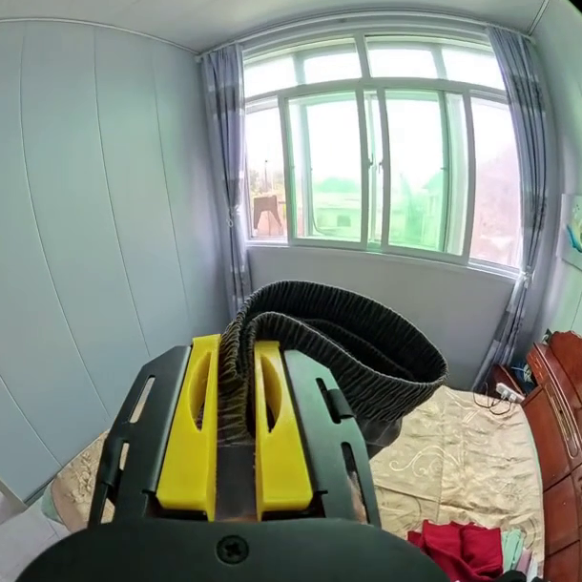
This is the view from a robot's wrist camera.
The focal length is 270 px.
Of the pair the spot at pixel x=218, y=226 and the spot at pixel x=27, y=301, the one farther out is the spot at pixel x=218, y=226.
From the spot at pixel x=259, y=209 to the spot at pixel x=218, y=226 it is 2 ft.
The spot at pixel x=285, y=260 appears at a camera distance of 10 ft.
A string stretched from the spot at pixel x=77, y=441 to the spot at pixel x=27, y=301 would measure 4 ft.
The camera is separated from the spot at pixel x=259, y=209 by 10 ft.
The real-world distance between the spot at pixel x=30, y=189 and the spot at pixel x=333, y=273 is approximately 9 ft.
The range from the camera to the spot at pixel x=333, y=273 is 9 ft.
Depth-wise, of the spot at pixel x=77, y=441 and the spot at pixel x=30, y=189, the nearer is the spot at pixel x=30, y=189.
